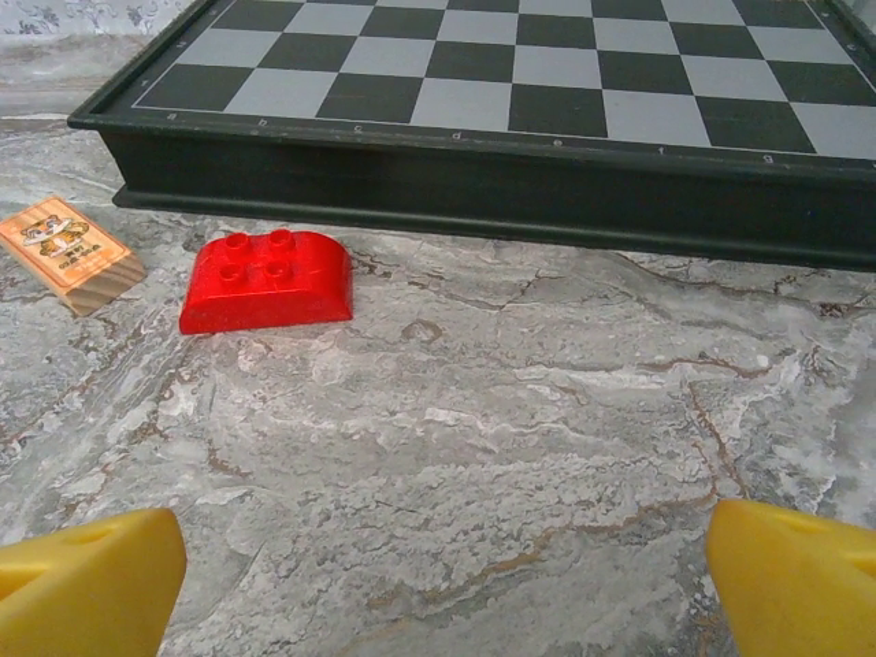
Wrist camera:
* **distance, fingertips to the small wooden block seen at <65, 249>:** 19.8 cm.
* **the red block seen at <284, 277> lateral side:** Left.
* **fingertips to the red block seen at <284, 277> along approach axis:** 11.0 cm.
